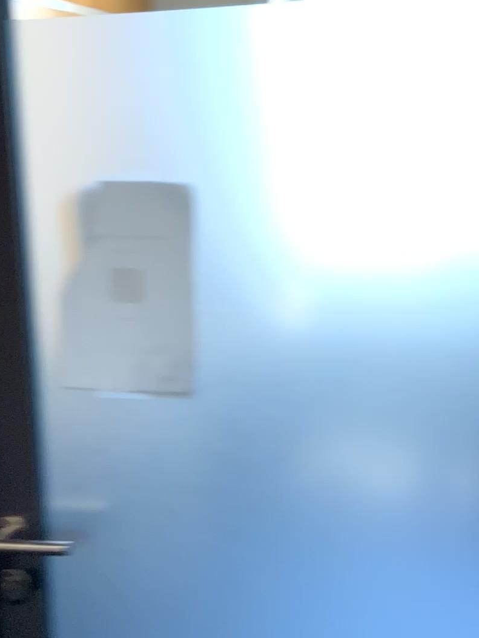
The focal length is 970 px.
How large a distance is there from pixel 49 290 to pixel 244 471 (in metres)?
0.38

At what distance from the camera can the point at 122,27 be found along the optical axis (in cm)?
129

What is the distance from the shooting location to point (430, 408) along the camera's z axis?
4.12 feet

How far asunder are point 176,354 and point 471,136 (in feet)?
1.60

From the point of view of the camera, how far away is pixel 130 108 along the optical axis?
1299 mm

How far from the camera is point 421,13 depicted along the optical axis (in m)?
1.16

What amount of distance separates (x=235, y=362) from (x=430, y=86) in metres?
0.44

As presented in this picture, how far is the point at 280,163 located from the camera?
124cm

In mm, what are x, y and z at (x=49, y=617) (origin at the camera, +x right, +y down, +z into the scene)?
(-295, 463, 1488)

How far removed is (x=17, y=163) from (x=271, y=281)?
0.39 m

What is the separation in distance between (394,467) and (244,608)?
31cm

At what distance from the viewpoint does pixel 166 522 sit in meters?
1.40

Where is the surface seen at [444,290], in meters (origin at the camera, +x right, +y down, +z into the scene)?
(0.25, -0.03, 1.22)

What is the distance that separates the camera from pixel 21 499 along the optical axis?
1.43 meters

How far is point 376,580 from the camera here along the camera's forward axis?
132 cm

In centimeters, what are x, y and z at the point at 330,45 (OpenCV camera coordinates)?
(11, -33, 120)

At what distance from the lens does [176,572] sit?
55.6 inches
